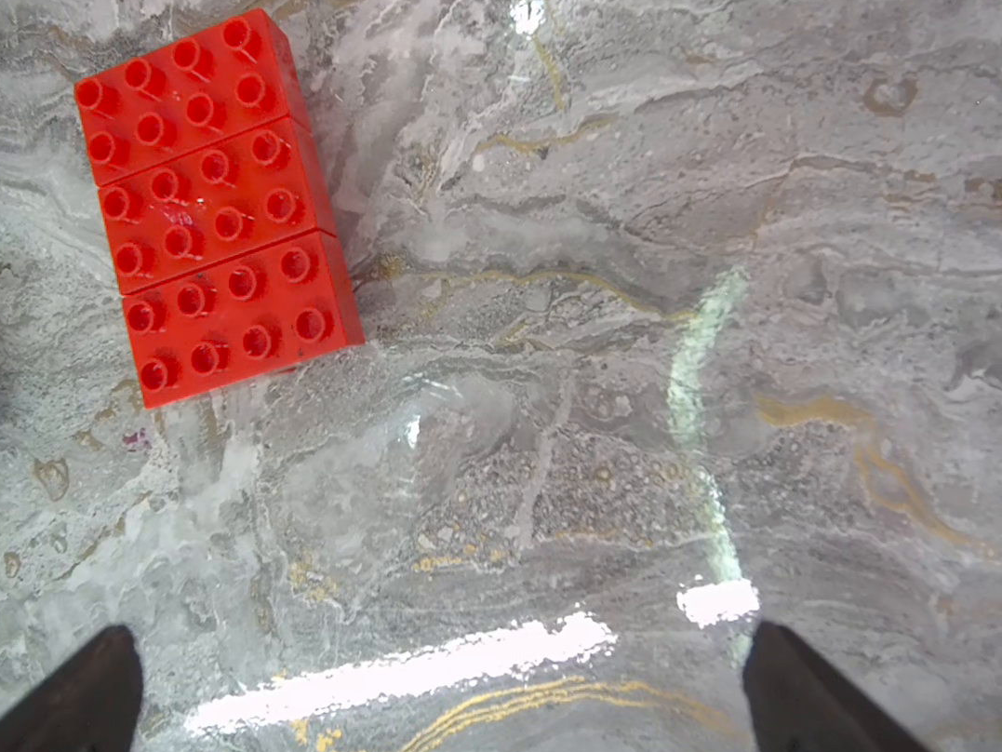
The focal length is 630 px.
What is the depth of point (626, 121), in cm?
20.2
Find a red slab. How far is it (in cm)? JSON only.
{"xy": [209, 87], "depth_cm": 18.5}
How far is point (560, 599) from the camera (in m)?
0.199
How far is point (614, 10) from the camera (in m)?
0.204
